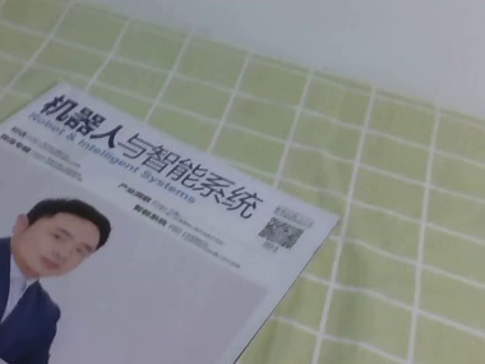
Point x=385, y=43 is 3.7 cm above the table.
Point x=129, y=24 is 0.0 cm above the table.
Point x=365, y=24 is 4.8 cm above the table.
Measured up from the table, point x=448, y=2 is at 8.1 cm.
